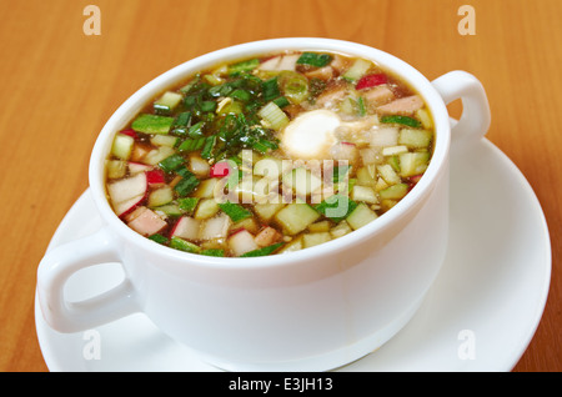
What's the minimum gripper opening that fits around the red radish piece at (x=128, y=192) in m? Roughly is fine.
0.01 metres
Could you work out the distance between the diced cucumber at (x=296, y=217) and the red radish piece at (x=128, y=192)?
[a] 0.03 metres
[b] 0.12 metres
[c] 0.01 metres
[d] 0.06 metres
[d]
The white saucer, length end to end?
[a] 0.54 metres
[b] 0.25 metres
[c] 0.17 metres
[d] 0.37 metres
[c]
